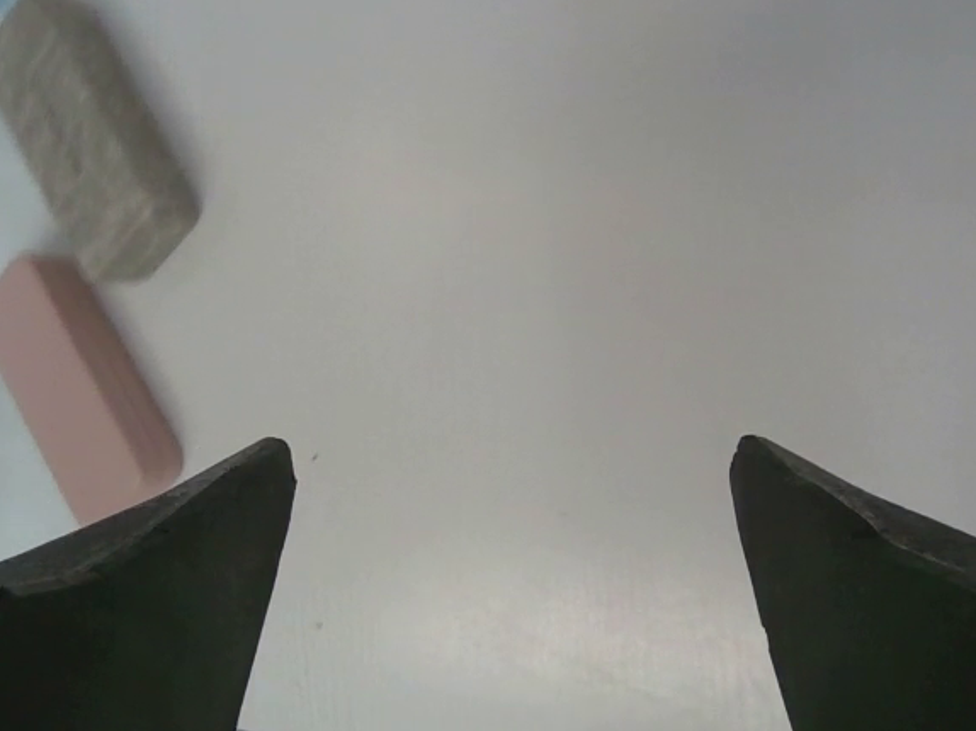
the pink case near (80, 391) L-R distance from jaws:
left by 239 mm
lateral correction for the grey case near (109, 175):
left
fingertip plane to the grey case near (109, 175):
230 mm
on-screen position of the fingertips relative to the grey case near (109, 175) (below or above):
below
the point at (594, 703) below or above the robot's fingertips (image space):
below
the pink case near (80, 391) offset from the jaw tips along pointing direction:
161 mm
